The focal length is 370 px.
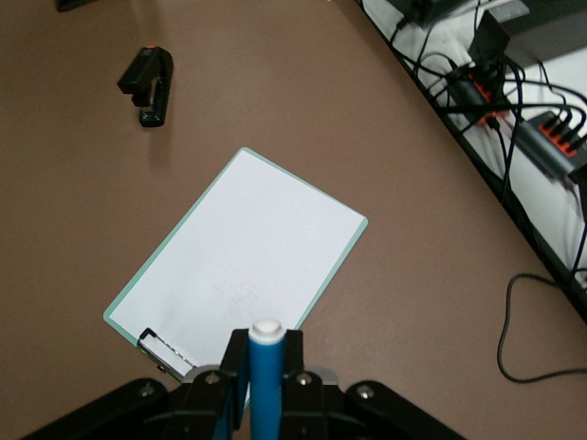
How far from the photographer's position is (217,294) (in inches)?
18.81

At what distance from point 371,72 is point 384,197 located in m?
0.23

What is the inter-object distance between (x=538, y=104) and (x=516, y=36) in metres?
0.11

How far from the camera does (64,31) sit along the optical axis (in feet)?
2.25

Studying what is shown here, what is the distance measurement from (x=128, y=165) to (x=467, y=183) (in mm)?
503

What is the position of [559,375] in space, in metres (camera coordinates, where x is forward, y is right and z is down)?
(0.419, 0.306, 0.180)

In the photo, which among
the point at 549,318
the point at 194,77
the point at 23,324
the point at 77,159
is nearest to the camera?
the point at 549,318

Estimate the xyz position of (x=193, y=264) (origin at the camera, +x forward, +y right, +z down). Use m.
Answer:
(0.495, -0.135, 0.060)

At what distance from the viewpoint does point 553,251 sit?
48.3 centimetres

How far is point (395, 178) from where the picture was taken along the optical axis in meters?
0.53

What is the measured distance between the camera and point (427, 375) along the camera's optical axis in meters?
0.43

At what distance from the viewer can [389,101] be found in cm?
57.7

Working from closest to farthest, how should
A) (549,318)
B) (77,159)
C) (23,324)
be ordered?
(549,318)
(23,324)
(77,159)

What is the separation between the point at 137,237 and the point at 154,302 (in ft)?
0.33

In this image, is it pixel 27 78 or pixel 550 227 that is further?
pixel 27 78

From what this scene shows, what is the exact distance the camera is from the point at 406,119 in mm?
563

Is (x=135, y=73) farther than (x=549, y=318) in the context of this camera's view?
Yes

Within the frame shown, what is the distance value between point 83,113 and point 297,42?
38.1 centimetres

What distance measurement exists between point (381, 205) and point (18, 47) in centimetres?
72.0

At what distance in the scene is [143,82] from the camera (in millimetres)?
525

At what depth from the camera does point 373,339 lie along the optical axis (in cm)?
44.7

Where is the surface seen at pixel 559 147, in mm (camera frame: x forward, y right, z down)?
(502, 367, -100)

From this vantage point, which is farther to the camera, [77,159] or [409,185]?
[77,159]
